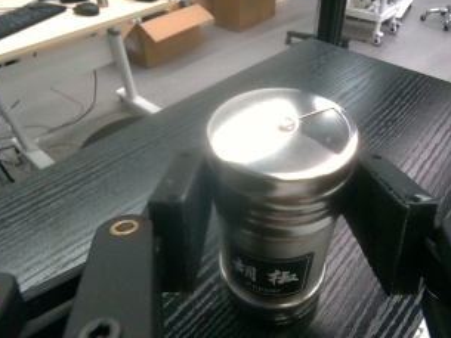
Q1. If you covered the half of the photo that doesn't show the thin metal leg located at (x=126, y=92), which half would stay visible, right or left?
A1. left

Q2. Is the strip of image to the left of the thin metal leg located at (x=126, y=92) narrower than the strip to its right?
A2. yes

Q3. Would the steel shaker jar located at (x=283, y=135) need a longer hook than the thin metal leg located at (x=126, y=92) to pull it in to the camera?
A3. no

